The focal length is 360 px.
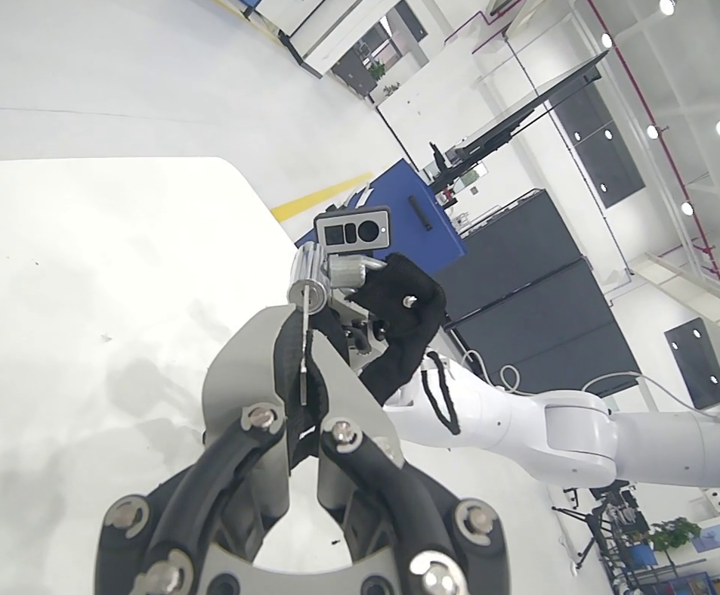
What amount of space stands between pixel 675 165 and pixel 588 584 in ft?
18.869

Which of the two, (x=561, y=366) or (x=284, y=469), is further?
(x=561, y=366)

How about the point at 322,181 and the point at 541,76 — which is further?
the point at 541,76

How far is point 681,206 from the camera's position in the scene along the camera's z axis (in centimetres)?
596.9

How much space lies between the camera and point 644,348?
6033 mm

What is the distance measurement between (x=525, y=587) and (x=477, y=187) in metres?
5.114

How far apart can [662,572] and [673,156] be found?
576.1 centimetres

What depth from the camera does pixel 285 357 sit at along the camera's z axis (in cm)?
11.3

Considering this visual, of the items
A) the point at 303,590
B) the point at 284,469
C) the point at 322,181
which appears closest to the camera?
the point at 303,590

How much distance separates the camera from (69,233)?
0.297 m

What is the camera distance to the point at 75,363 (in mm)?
241

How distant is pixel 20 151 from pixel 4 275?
3.715 ft

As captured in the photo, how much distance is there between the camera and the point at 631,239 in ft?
20.673

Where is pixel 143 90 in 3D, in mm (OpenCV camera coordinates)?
(-1064, -1036, 1716)

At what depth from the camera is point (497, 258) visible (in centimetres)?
408.8

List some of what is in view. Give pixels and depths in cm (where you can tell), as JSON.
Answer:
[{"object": "black strap", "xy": [400, 303], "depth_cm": 19.7}, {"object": "lock", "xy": [310, 275], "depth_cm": 17.7}, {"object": "table", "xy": [31, 272], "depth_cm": 24.7}, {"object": "key", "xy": [305, 325]}]

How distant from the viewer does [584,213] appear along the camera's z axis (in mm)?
6263

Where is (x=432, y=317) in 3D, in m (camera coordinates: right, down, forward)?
(0.038, 0.011, 0.199)
